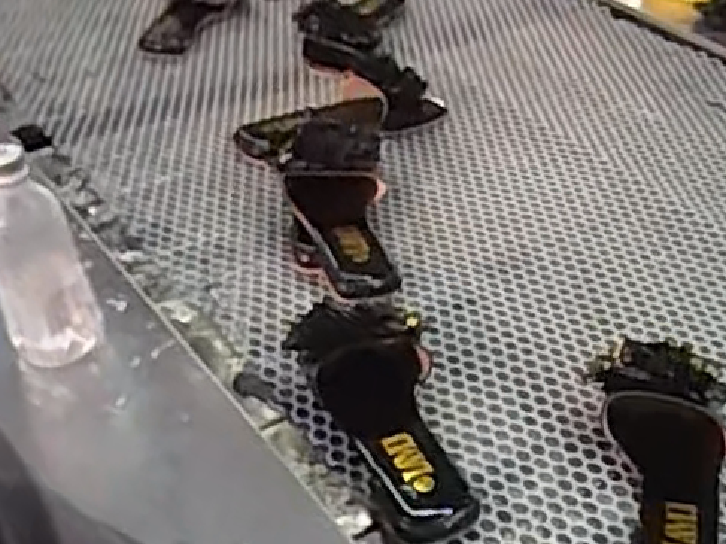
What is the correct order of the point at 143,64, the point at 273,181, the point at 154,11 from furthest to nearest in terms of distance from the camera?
the point at 154,11 → the point at 143,64 → the point at 273,181

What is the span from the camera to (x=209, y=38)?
146.6 centimetres

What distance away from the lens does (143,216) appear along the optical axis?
1070 mm

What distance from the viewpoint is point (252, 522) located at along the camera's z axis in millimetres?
725

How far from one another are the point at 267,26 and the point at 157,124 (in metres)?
0.289

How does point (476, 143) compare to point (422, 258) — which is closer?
point (422, 258)

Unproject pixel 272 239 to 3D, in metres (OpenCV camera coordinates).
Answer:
(-0.085, -0.031, 1.006)

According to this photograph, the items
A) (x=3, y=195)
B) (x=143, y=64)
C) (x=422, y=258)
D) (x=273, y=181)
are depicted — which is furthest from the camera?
(x=143, y=64)

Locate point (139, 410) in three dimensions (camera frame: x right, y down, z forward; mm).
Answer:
(-163, 102, 796)

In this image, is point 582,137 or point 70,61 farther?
point 70,61

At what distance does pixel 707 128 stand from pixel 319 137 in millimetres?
499

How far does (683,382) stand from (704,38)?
78.2 cm

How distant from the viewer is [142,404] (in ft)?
2.613

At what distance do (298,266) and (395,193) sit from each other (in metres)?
0.183

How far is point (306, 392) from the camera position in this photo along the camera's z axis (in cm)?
82.5

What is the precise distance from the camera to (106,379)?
0.818 metres

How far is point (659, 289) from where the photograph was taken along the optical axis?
37.32 inches

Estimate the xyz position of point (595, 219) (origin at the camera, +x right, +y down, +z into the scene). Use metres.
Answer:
(0.241, -0.054, 1.058)

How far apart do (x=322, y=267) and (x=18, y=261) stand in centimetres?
25.6

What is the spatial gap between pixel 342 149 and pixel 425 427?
0.349 meters

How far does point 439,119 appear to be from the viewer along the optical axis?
1.232 meters

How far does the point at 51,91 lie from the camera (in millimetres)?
1336
